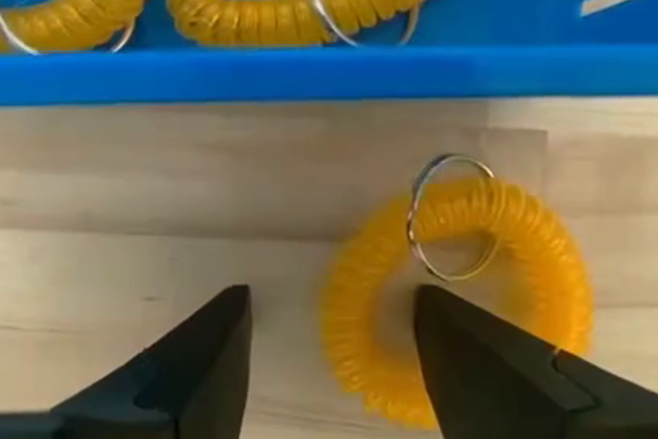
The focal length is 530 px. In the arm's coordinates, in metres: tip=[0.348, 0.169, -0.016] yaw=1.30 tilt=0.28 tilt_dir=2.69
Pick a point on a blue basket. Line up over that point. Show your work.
Blue basket: pixel (603, 7)
Spot straight below the gripper: (337, 312)
Offset right in the picture ≈ 0.046 m
Offset up in the picture ≈ 0.058 m
Picture right, in the arm's axes = (cos(yaw), sin(yaw)) = (cos(1.30), sin(1.30)) = (0.267, 0.964)
Picture up, in the arm's axes = (-sin(yaw), cos(yaw)) = (-0.964, 0.267)
Move = offset right · picture right + offset up · picture up = 0.046 · (0.267, 0.964) + 0.058 · (-0.964, 0.267) = (-0.044, 0.060) m
Target = tip + move = (0.348, 0.169) + (-0.044, 0.060) = (0.304, 0.229) m
Distance to move = √((-0.044)² + 0.060²) = 0.074 m
Already lined up (within 0.02 m)? 0.074 ≥ 0.02, so no
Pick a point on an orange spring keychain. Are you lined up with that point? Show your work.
Orange spring keychain: pixel (458, 207)
Spot straight below the gripper: (337, 312)
Offset right in the picture ≈ 0.022 m
Offset up in the picture ≈ 0.023 m
Picture right, in the arm's axes = (cos(yaw), sin(yaw)) = (cos(1.30), sin(1.30)) = (0.267, 0.964)
Picture up, in the arm's axes = (-sin(yaw), cos(yaw)) = (-0.964, 0.267)
Move = offset right · picture right + offset up · picture up = 0.022 · (0.267, 0.964) + 0.023 · (-0.964, 0.267) = (-0.016, 0.027) m
Target = tip + move = (0.348, 0.169) + (-0.016, 0.027) = (0.332, 0.196) m
Distance to move = √((-0.016)² + 0.027²) = 0.031 m
Lined up (within 0.02 m)? 0.031 ≥ 0.02, so no
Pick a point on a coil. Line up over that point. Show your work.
Coil: pixel (69, 23)
Spot straight below the gripper: (337, 312)
Offset right in the picture ≈ -0.048 m
Offset up in the picture ≈ 0.055 m
Picture right, in the arm's axes = (cos(yaw), sin(yaw)) = (cos(1.30), sin(1.30)) = (0.267, 0.964)
Picture up, in the arm's axes = (-sin(yaw), cos(yaw)) = (-0.964, 0.267)
Move = offset right · picture right + offset up · picture up = -0.048 · (0.267, 0.964) + 0.055 · (-0.964, 0.267) = (-0.066, -0.032) m
Target = tip + move = (0.348, 0.169) + (-0.066, -0.032) = (0.282, 0.137) m
Distance to move = √((-0.066)² + (-0.032)²) = 0.073 m
Already lined up (within 0.02 m)? 0.073 ≥ 0.02, so no
